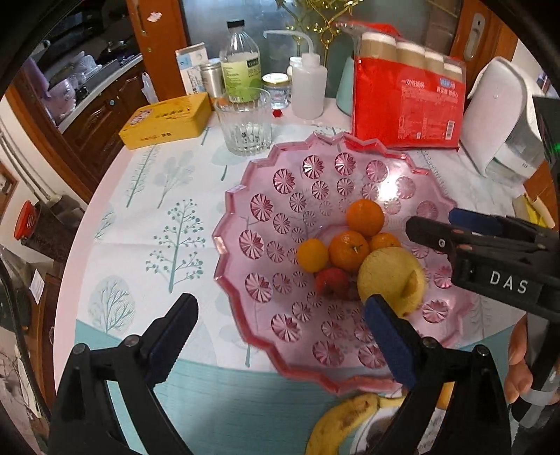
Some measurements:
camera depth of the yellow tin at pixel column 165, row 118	31.2 centimetres
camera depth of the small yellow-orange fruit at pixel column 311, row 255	21.3 centimetres
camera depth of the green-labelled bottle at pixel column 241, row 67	28.4 centimetres
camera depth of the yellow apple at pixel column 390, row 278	15.8 centimetres
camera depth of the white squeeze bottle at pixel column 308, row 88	30.9 centimetres
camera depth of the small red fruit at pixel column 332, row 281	19.9 centimetres
